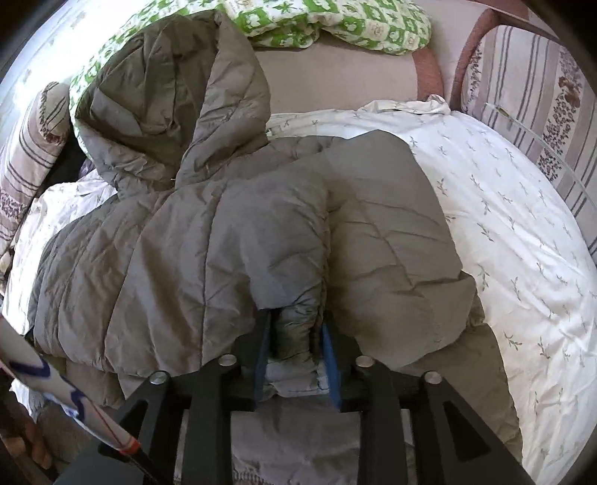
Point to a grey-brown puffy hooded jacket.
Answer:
[209, 238]

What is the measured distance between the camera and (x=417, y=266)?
125mm

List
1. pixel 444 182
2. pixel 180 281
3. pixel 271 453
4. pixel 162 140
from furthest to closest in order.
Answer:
pixel 162 140 > pixel 444 182 > pixel 180 281 > pixel 271 453

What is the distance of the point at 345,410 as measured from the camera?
6.4 centimetres

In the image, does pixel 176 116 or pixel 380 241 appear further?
pixel 176 116

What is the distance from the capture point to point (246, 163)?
229mm

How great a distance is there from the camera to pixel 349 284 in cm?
12.4

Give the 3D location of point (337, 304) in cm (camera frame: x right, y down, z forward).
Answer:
(2.2, 2.5, 12.1)

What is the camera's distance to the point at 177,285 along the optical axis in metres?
0.12

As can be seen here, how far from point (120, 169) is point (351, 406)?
364mm

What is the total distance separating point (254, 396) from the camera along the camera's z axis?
6.5 cm

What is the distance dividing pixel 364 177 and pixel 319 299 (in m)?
0.10

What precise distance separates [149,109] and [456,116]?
21.56 inches

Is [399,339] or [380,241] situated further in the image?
[380,241]

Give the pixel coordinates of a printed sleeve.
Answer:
[51,385]

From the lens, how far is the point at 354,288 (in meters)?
0.12

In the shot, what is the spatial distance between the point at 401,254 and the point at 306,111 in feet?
1.15

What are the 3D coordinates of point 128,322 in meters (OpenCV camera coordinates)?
(-0.104, 0.040, 0.111)

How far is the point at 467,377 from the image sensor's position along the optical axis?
9.4 centimetres
